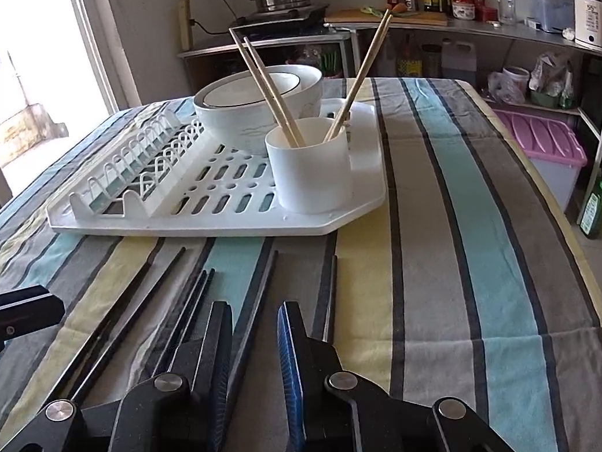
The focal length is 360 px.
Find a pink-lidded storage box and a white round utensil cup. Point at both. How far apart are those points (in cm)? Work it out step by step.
Pink-lidded storage box: pixel (548, 142), depth ~ 96.1 cm
White round utensil cup: pixel (310, 176), depth ~ 27.2 cm
Difference across the image ~ 109.7 cm
Depth difference = 96.1 - 27.2 = 68.9 cm
Straight-line distance = sqrt(difference across the image**2 + depth difference**2) = sqrt(109.7**2 + 68.9**2) = 129.5 cm
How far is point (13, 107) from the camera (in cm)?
301.9
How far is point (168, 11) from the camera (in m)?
1.279
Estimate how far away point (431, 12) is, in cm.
110.6
